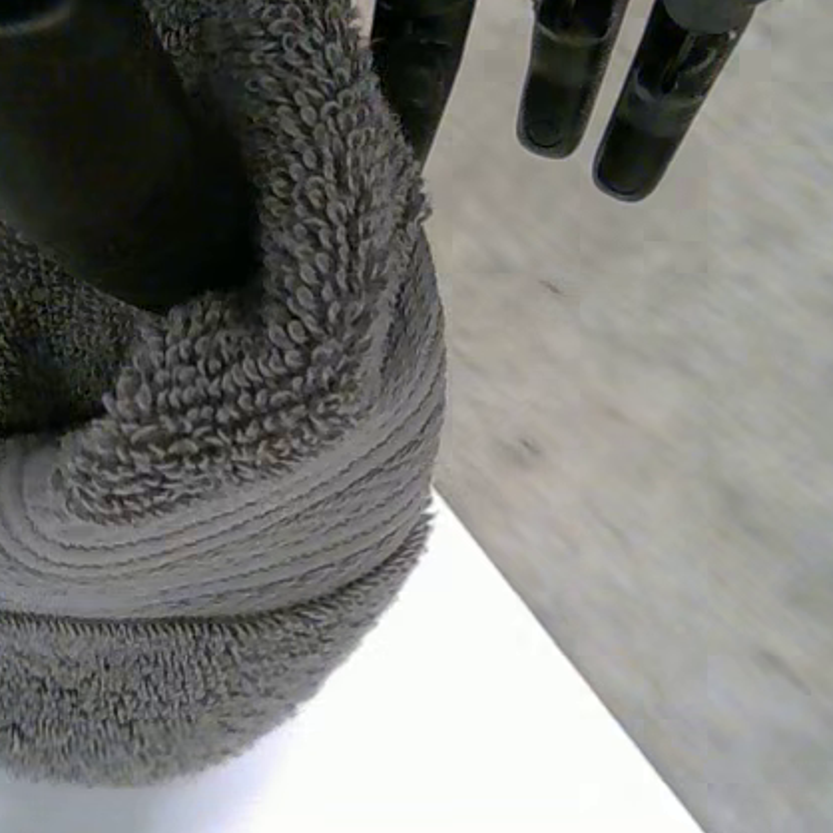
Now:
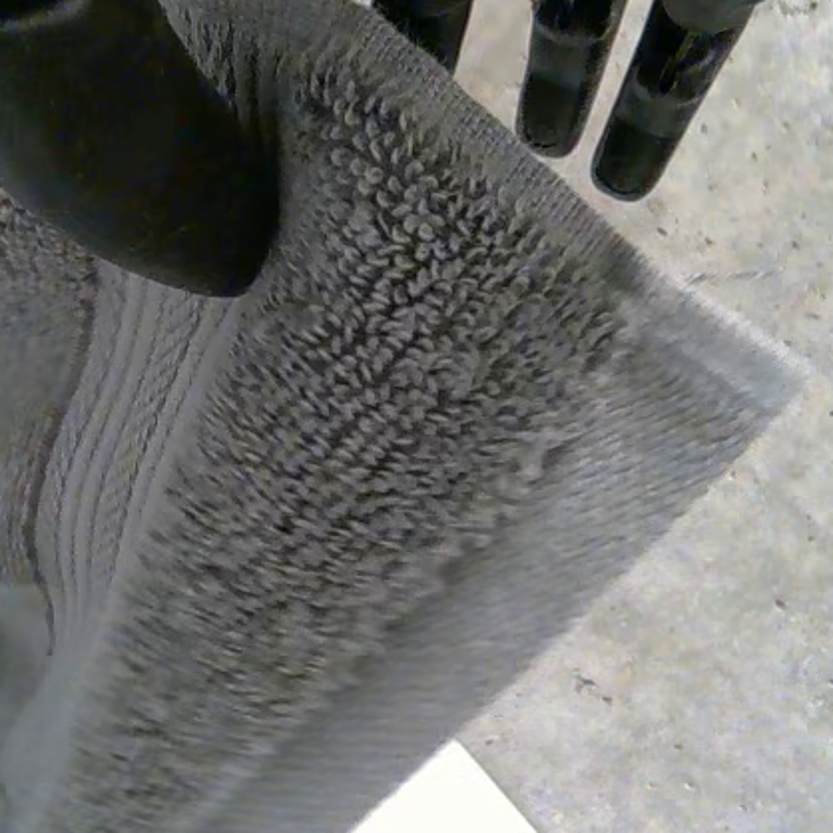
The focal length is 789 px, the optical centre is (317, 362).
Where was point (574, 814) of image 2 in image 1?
[747, 810]
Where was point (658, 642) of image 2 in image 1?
out of view
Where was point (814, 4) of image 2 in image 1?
out of view
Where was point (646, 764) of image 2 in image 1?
out of view
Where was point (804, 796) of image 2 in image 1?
out of view
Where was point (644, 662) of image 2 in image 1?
out of view
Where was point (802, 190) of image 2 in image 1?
out of view
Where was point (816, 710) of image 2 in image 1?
out of view
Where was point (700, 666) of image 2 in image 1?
out of view
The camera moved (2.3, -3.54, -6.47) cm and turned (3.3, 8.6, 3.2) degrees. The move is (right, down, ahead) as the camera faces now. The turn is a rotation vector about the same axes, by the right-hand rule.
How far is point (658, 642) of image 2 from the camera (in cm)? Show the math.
Match in image 1: out of view, so can't triangulate
Depth ≈ 56.4 cm
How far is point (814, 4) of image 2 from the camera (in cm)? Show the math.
Match in image 1: out of view, so can't triangulate
Depth ≈ 55.1 cm
